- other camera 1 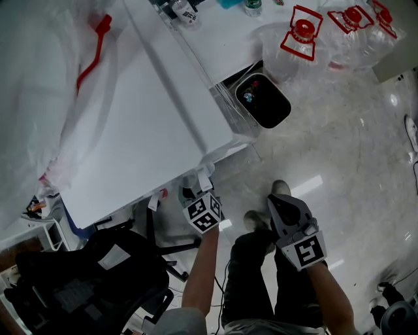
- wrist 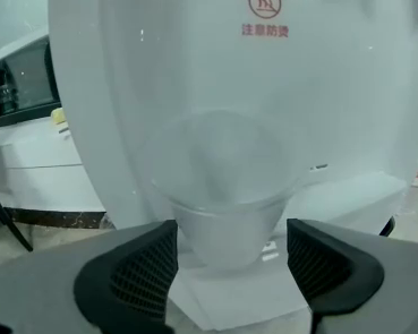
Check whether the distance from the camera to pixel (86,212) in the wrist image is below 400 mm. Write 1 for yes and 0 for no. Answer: 0
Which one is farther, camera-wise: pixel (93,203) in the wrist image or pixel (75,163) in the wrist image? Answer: pixel (93,203) in the wrist image
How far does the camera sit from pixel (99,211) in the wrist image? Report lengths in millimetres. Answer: 569
